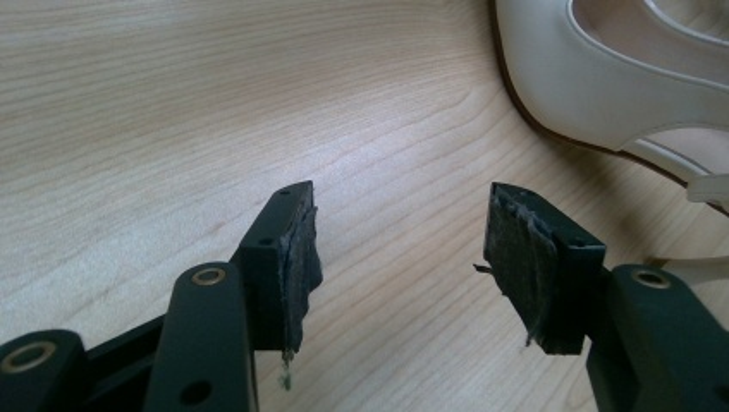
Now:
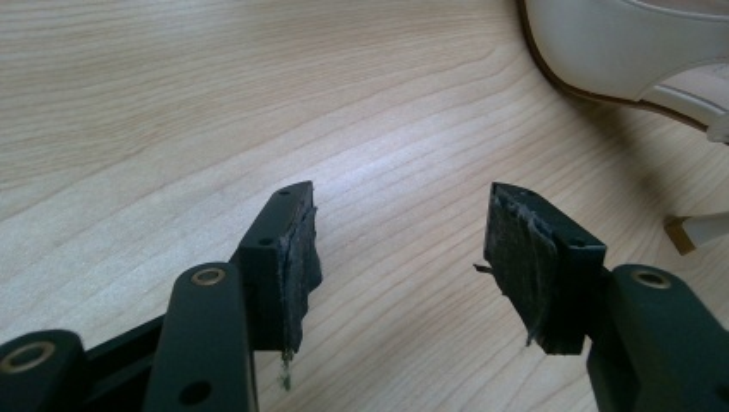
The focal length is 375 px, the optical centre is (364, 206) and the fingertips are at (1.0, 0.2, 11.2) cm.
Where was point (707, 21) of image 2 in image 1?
[686, 82]
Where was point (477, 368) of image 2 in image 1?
out of view
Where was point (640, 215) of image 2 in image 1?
[620, 261]
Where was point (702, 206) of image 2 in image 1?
[678, 247]
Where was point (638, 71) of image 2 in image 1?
[619, 124]
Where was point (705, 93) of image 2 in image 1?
[686, 150]
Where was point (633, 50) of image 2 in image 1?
[613, 103]
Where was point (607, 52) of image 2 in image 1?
[587, 101]
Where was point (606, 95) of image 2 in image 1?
[586, 142]
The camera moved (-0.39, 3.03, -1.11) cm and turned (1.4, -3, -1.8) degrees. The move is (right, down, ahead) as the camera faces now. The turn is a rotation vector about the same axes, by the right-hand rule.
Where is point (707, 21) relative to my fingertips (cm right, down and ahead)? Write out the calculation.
Same point in image 1: (686, 82)
Lens distortion: small
Corrected for the turn = (686, 82) rotated by (-1.4, 3, 1.8) degrees = (723, 97)
Parallax in y = 97 - 21 = 76 px
Pixels from centre = 97 - 206 = -109 px
Depth = (focal length * move down - pixels from centre * move ahead) / parallax = (375 * 3.03 - (-109) * (-1.11)) / 76 = (1136.25 - 120.99) / 76 = 1015.26 / 76 = 13.4 cm
Right of the camera = (x - centre x) * depth / focal length = (707 - 364) * 13.4 / 375 = 12.3 cm
Down from the camera = (y - centre y) * depth / focal length = (21 - 206) * 13.4 / 375 = -6.6 cm
From the fingertips = (right, down, depth) - fingertips = (12.3, -6.6, 13.4) - (1.0, 0.2, 11.2) = (11.3, -6.8, 2.2) cm
Between the fingers? no
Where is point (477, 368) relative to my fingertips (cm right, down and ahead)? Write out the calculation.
Same point in image 1: out of view, so can't triangulate
Estimated depth: about 12.7 cm
Right of the camera = (x - centre x) * depth / focal length = (477 - 364) * 12.7 / 375 = 3.8 cm
Down from the camera = (y - centre y) * depth / focal length = (368 - 206) * 12.7 / 375 = 5.5 cm
From the fingertips = (right, down, depth) - fingertips = (3.8, 5.5, 12.7) - (1.0, 0.2, 11.2) = (2.8, 5.3, 1.5) cm
Between the fingers? no
